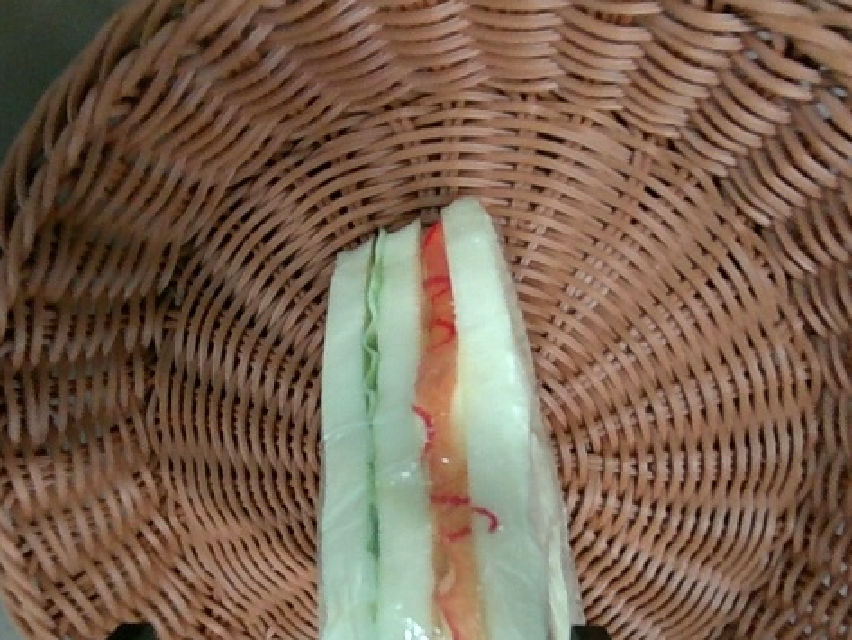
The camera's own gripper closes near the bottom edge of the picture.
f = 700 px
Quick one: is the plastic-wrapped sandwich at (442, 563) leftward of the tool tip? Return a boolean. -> false
